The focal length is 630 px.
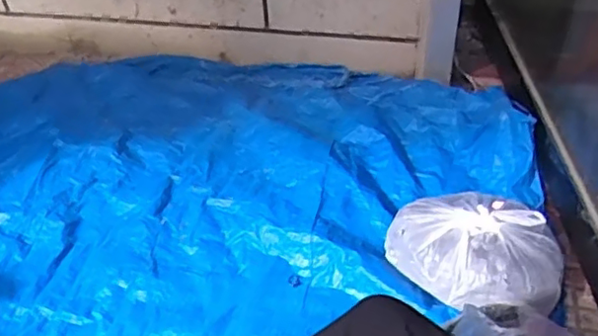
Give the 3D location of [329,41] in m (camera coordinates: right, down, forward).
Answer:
(0.069, -0.291, 1.436)

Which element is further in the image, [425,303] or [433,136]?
[433,136]

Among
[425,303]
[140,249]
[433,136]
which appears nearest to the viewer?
[425,303]

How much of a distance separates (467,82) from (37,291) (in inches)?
39.64

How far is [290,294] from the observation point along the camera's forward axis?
104.2 centimetres

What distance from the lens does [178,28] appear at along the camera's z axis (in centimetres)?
148.1

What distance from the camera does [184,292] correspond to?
41.93 inches

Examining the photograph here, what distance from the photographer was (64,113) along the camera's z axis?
131.4 centimetres

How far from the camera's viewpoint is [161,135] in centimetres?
132.7

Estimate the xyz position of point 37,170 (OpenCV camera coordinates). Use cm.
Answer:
(-52.4, 0.5, 125.0)

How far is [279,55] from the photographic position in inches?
59.27

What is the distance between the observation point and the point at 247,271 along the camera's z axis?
1091mm

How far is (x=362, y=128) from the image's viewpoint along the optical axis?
132.3 centimetres

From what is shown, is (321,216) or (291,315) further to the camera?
(321,216)

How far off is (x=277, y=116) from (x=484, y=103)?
43.3cm

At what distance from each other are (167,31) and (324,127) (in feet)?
1.517

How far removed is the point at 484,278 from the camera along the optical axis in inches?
37.15

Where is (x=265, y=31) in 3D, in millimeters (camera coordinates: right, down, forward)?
(-76, -316, 1445)

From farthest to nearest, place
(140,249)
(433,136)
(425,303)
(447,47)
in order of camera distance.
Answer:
(447,47), (433,136), (140,249), (425,303)

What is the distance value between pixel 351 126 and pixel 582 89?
1.801ft

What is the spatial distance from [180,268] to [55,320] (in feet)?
0.711

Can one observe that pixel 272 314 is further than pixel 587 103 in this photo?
No

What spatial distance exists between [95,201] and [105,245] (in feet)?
0.403
